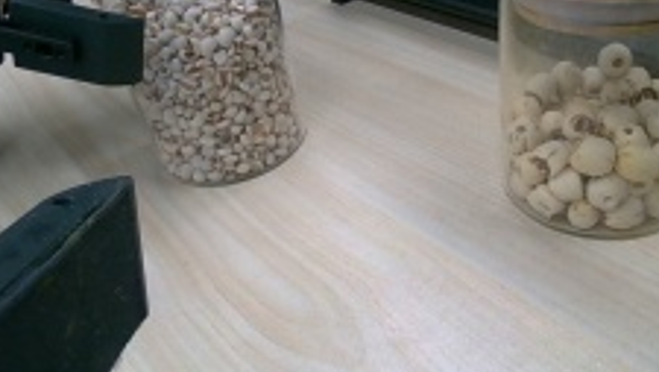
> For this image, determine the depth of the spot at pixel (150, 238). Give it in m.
Around 0.216 meters
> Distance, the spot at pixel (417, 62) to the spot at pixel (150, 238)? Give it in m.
Around 0.137 meters
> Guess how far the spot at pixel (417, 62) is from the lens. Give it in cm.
Around 27.8 centimeters
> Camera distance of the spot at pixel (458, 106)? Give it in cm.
Around 24.6 centimeters
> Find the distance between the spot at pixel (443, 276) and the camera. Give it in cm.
Around 18.0 centimeters
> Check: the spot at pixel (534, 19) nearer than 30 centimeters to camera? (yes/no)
Yes
